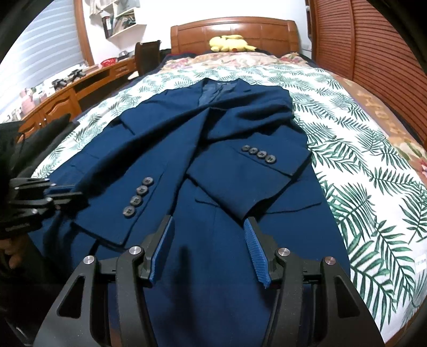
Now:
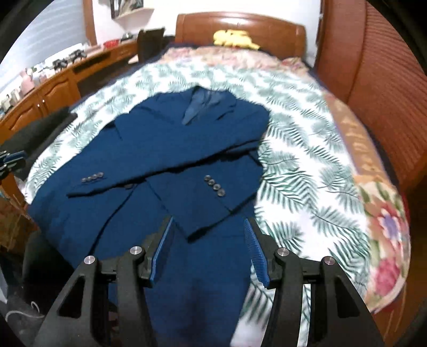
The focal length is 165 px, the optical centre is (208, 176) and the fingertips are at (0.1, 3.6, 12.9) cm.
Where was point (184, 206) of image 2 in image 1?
[228, 179]
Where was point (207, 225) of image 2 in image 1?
[267, 196]
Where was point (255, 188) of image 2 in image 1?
[308, 151]
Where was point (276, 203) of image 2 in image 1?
[332, 168]
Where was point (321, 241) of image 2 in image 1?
[389, 200]
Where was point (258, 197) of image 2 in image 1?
[311, 164]
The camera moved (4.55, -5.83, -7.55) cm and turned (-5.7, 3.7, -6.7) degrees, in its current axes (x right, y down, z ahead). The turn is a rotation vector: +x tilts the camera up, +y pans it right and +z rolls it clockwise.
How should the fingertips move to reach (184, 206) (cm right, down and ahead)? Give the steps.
Match in image 1: (228, 179)
Lens distortion: small
Without the rotation = (228, 179) rotated by (5.7, -3.7, 6.7) degrees = (218, 164)
Disparity in y = 164 − 206 = -42 px
Pixels from centre = 164 − 176 = -12 px
Depth = (focal length × move down − pixels from centre × move ahead) / disparity = (165 × (-5.83) − (-12) × (-7.55)) / (-42) = (-961.95 − 90.6) / (-42) = -1052.55 / (-42) = 25.1 cm
Right of the camera ≈ -3.7 cm
Down from the camera ≈ 4.7 cm
Offset = (right, down, depth) − fingertips = (-3.7, 4.7, 25.1) − (0.1, 3.6, 12.9) = (-3.8, 1.1, 12.2) cm
Between the fingers? no
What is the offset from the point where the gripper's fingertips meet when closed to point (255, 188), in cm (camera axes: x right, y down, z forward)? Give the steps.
Match in image 1: (308, 151)
Lens distortion: too large to triangulate
Depth by eye ≈ 27.0 cm
Right of the camera ≈ 7.9 cm
Down from the camera ≈ 2.1 cm
Offset = (right, down, depth) − fingertips = (7.9, 2.1, 27.0) − (0.1, 3.6, 12.9) = (7.8, -1.5, 14.1) cm
Between the fingers? no
